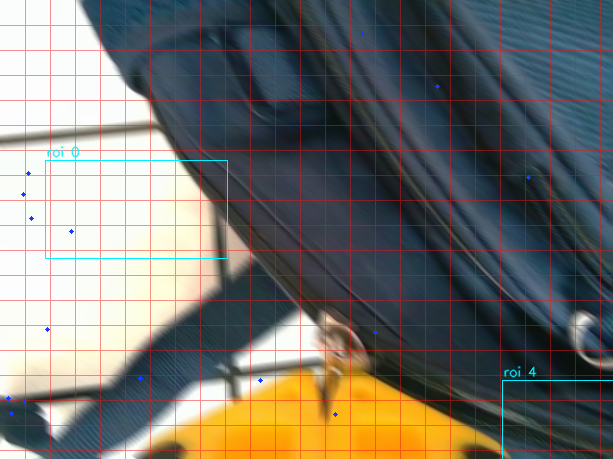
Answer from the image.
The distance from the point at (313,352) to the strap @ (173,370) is 5 cm.
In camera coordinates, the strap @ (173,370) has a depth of 16 cm.
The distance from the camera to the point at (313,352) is 17 cm.
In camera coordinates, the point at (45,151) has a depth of 18 cm.
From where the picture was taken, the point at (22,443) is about 16 cm away.
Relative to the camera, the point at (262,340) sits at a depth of 17 cm.
